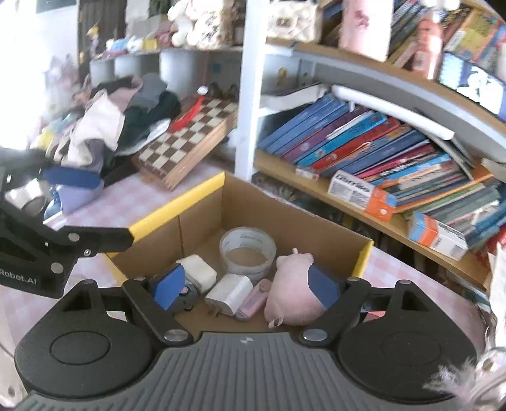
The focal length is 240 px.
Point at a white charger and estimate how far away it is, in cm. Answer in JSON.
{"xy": [228, 294], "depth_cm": 27.7}
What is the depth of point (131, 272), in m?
0.27
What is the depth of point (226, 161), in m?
0.65
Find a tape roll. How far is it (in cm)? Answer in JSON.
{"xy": [247, 251], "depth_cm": 38.3}
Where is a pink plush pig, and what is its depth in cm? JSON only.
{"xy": [294, 284], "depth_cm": 26.3}
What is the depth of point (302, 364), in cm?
4.3
